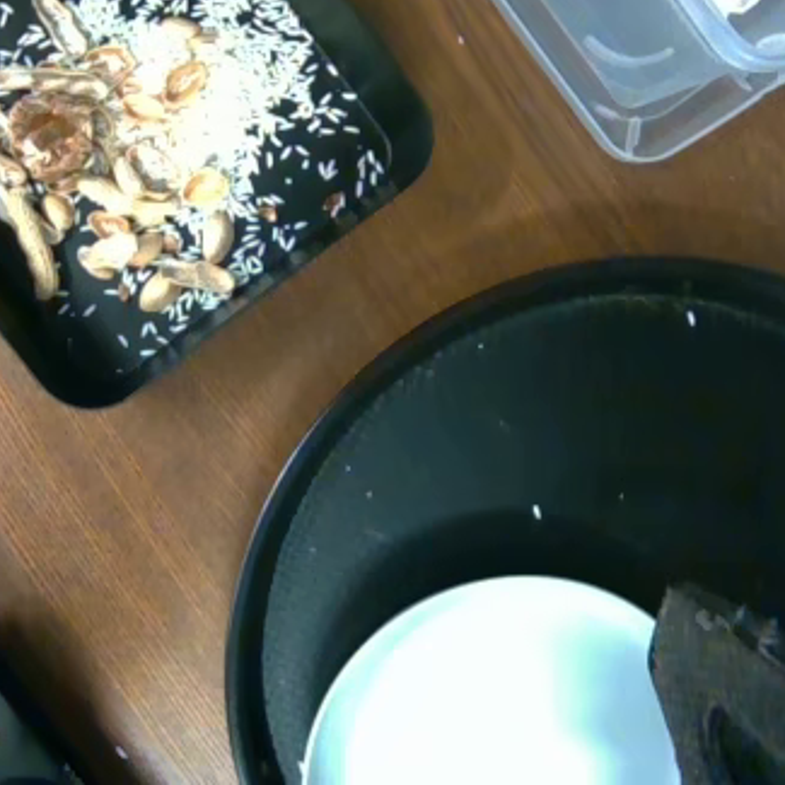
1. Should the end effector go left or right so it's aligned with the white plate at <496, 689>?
The white plate at <496, 689>? right.
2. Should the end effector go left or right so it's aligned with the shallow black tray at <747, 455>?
The shallow black tray at <747, 455>? right.
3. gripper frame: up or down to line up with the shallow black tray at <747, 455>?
Move the gripper down.
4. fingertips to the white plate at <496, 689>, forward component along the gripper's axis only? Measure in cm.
Looks like 18.3 centimetres.
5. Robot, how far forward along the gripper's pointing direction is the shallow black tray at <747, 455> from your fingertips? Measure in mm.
230 millimetres or so.
